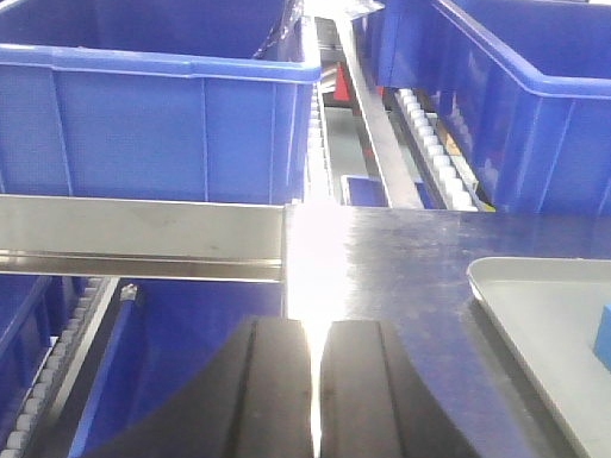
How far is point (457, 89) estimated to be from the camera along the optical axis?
31.00 inches

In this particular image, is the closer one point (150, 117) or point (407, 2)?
point (150, 117)

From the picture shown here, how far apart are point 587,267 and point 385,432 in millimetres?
421

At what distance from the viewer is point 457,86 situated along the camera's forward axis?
2.589ft

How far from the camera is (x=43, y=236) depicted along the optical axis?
0.618 m

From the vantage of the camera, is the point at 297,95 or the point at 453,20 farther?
the point at 453,20

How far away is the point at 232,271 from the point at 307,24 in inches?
11.22

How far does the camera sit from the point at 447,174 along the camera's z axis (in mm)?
722

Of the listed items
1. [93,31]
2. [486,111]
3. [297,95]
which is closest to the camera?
[297,95]

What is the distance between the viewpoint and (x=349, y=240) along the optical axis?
49.8cm

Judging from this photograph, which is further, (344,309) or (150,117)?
(150,117)

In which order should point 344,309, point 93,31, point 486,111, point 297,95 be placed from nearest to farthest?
point 344,309
point 297,95
point 486,111
point 93,31

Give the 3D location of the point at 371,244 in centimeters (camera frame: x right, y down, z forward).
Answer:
(5.5, 1.3, 49.6)

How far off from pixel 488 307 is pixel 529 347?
0.123 ft

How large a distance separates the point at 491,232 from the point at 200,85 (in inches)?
11.59

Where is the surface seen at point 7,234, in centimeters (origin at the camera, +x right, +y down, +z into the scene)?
(-30.9, 0.6, 61.5)

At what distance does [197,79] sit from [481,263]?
292 mm

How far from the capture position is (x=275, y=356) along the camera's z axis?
0.105 m

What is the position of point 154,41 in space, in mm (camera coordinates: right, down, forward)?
(-219, -273, 856)

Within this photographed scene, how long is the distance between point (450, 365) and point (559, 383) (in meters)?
0.061

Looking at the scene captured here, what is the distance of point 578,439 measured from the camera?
295 mm

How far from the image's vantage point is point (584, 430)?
0.317 m

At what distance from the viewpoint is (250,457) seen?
0.269 feet
